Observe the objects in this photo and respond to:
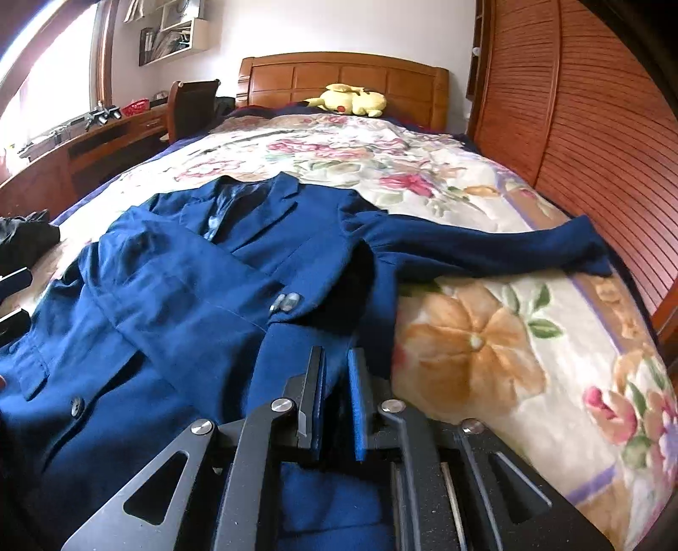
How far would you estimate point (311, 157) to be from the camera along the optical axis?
0.66 meters

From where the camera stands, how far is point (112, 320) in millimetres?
184

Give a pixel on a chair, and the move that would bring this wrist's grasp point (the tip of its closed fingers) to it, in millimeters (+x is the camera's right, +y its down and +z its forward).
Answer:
(191, 106), offset (-756, -996, 832)

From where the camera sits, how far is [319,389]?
9.0 centimetres

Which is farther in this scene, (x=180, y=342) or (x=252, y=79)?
(x=252, y=79)

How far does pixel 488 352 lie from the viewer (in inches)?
8.33

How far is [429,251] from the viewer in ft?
0.89

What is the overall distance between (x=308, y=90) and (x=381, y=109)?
0.52 m

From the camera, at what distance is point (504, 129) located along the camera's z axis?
0.84 m

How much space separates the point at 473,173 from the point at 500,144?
64.1 cm

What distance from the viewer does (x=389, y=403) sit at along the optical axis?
0.08 meters

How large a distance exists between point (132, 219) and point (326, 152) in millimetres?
606

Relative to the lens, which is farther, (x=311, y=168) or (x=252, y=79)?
(x=252, y=79)

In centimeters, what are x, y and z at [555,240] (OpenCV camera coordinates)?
(33.2, -7.4, 28.6)

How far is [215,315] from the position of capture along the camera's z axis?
0.681 feet

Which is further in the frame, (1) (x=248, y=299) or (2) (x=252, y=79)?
(2) (x=252, y=79)

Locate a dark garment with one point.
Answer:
(26, 237)

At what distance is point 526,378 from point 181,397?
28.6 cm

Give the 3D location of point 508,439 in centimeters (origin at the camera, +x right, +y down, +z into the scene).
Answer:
(13.3, 11.5, 14.5)
